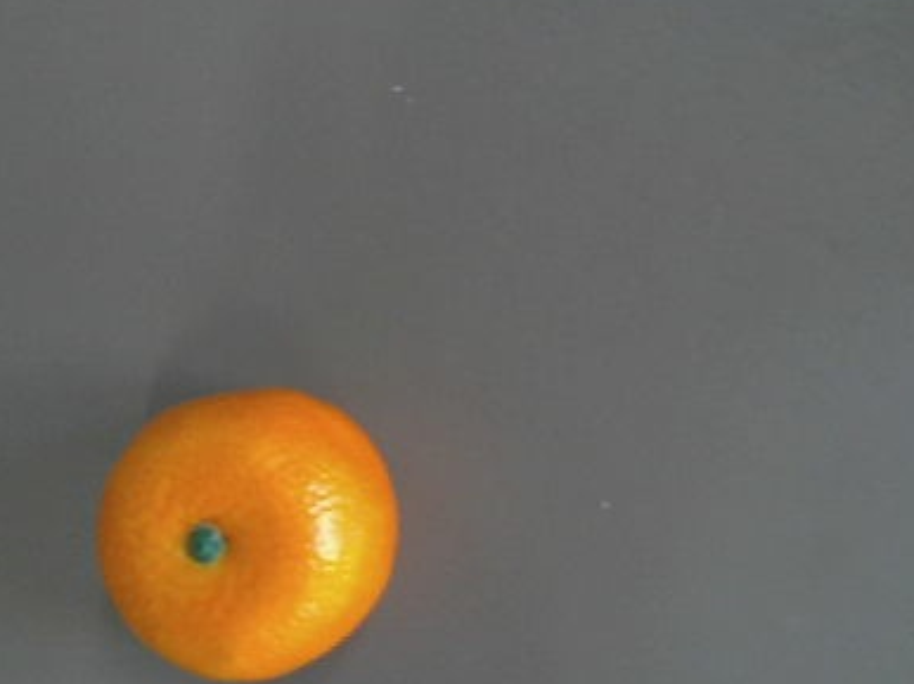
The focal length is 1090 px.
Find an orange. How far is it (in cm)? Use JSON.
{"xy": [249, 536], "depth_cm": 25.4}
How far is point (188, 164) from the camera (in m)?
0.310
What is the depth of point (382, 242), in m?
0.303
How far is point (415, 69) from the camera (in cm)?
30.1
